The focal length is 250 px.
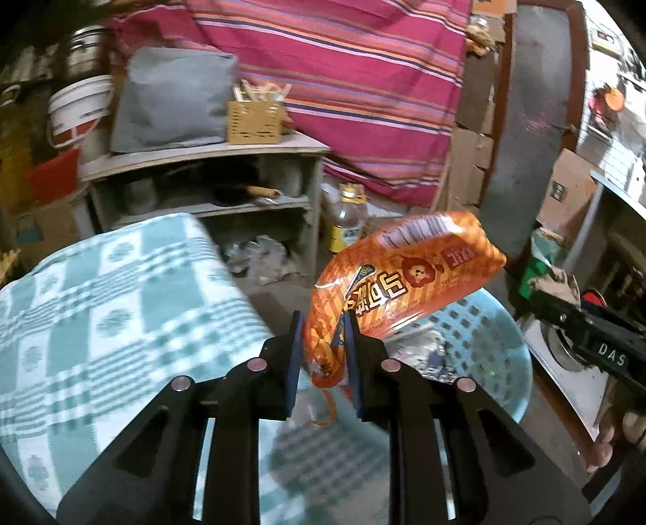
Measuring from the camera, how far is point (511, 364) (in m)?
0.21

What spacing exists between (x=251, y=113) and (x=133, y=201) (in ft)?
1.60

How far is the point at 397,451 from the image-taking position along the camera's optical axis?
4.2 centimetres

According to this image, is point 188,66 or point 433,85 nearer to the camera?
point 188,66

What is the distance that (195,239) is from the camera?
0.34 meters

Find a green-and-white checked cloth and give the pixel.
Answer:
(101,315)

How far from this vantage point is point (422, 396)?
0.06 meters

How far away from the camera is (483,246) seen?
4.50 inches

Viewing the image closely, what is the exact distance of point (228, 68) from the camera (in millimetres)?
538

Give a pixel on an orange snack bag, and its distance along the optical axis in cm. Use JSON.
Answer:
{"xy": [404, 275], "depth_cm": 12.3}

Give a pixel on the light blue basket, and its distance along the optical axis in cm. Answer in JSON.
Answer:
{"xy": [497, 323], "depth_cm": 25.6}

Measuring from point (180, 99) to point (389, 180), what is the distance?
1090 mm

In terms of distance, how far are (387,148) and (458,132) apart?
620mm

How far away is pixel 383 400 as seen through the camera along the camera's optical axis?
6.3 cm

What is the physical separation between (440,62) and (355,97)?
1.992ft

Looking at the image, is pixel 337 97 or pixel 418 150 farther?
pixel 418 150

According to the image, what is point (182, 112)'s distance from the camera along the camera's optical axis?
0.56 m

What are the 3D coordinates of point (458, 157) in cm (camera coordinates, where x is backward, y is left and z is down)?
(-135.8, -88.1, -65.0)

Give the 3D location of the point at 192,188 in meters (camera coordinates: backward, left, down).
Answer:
(-0.830, 0.495, -0.259)

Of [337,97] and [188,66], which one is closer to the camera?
[188,66]
